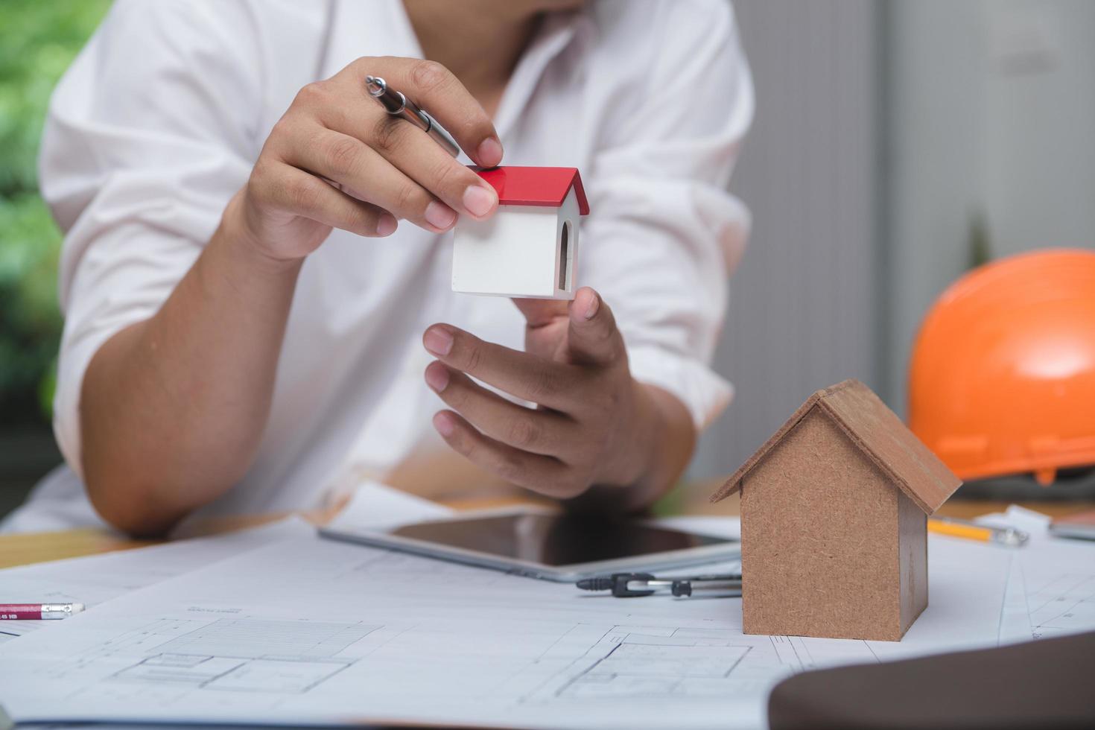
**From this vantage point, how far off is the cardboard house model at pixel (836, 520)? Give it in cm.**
From the viewpoint of this photo, the cardboard house model at pixel (836, 520) is 66.2 centimeters away.

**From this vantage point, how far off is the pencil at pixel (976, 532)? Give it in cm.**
From the viewpoint of this photo, the pencil at pixel (976, 532) is 89.8 centimeters away.

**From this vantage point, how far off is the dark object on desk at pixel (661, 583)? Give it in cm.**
From the viewpoint of this photo, the dark object on desk at pixel (661, 583) is 74.3 centimeters away.

